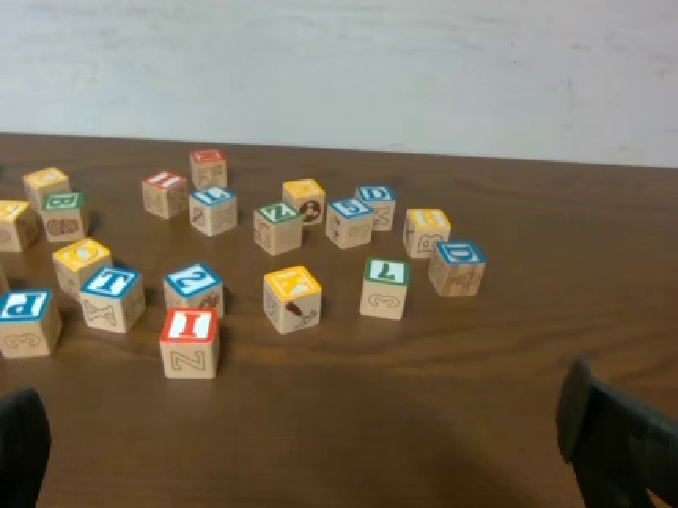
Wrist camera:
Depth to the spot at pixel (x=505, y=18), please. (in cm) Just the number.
54.3
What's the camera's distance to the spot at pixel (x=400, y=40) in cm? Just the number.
54.8
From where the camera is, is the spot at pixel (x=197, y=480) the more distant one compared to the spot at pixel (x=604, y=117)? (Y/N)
N
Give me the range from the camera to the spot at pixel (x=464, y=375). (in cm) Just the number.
32.4
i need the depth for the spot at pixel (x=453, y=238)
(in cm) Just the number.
45.8
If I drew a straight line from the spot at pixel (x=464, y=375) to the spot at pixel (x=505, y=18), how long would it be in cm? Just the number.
40.1
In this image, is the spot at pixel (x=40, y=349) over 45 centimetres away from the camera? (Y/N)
N
